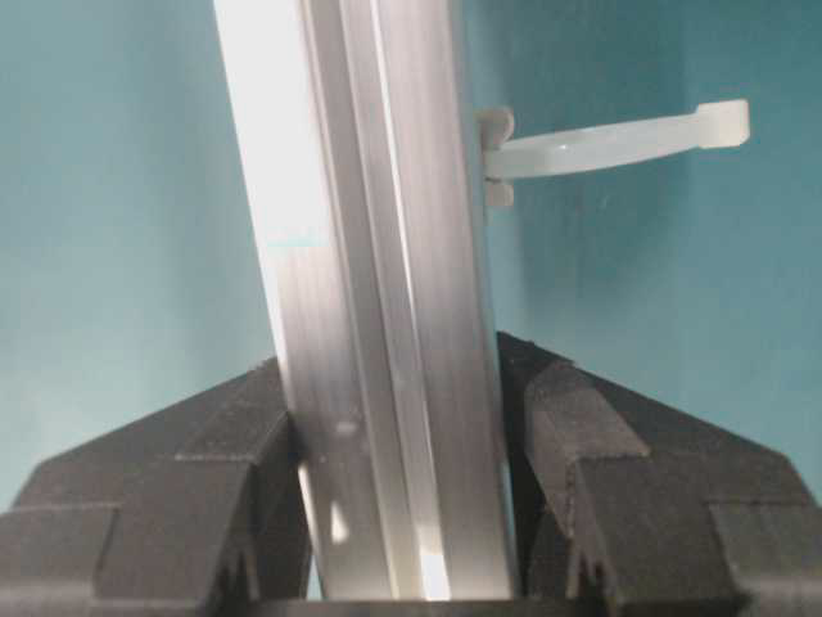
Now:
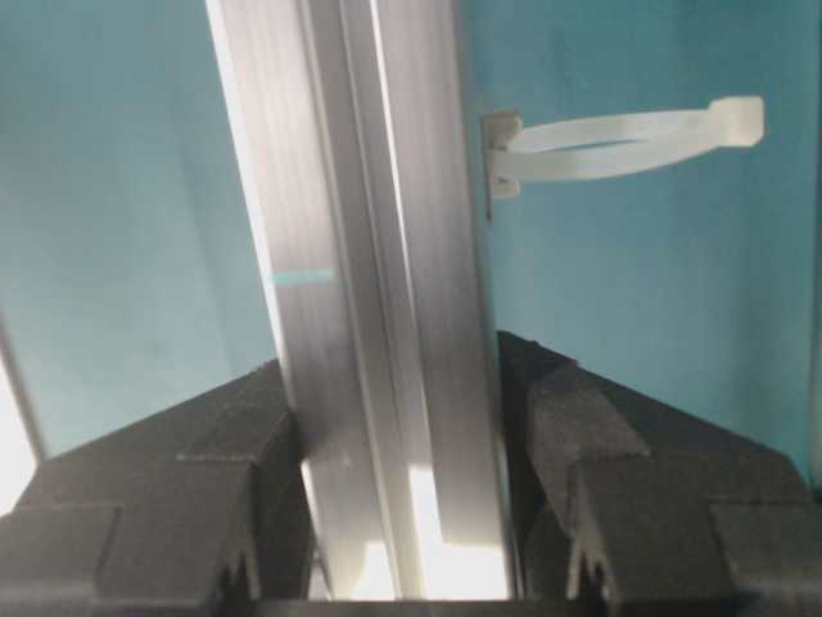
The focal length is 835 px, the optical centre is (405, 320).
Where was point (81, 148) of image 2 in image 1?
out of view
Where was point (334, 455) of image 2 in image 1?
moved
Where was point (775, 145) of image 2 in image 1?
out of view
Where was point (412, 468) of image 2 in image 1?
moved
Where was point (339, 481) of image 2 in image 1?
moved
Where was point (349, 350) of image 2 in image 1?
moved
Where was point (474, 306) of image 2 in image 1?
moved
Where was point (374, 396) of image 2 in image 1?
moved
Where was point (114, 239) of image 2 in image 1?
out of view
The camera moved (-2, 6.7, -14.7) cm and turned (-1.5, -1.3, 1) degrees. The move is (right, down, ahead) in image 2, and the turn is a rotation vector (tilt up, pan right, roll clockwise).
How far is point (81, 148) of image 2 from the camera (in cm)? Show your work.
In image 1: out of view, so can't triangulate
Estimated depth ~ 45.4 cm
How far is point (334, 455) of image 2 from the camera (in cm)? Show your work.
In image 1: it moved, so can't triangulate
Estimated depth ~ 11.3 cm
